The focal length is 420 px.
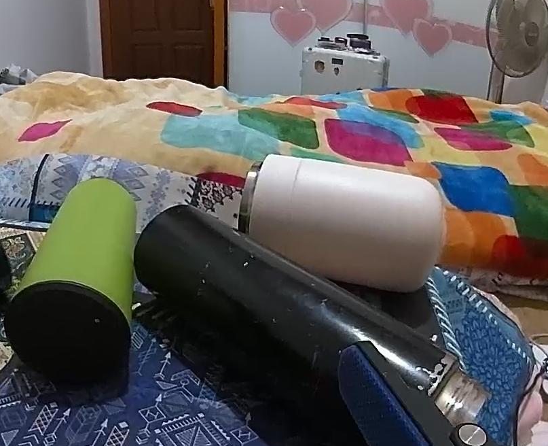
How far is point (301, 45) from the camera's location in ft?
6.602

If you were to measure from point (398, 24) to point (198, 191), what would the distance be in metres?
1.836

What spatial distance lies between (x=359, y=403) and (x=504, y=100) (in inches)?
88.26

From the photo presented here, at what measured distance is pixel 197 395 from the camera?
202mm

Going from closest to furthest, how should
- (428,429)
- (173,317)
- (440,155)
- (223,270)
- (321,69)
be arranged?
(428,429) < (223,270) < (173,317) < (440,155) < (321,69)

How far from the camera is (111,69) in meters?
2.663

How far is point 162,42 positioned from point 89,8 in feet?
1.944

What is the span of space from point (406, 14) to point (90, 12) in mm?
2060

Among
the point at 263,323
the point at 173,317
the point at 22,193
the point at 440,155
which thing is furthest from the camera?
the point at 440,155

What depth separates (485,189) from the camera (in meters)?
0.675

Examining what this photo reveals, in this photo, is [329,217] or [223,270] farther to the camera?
[329,217]

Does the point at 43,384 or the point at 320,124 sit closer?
the point at 43,384

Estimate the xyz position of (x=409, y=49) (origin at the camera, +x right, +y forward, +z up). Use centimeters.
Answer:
(74.5, 196.8, 86.4)

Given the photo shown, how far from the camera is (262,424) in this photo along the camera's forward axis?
0.192 meters

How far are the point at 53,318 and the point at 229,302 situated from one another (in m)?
0.085

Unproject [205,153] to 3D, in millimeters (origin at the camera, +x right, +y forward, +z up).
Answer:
(-94, 577, 96)

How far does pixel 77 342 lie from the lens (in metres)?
0.182

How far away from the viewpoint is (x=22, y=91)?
763 mm

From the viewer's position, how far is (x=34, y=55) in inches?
74.85

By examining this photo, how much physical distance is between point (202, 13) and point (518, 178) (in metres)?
2.351

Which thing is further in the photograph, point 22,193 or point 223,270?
point 22,193

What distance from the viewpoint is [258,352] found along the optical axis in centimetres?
18.8

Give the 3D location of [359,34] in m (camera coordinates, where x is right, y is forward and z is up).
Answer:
(0.479, 1.959, 0.933)
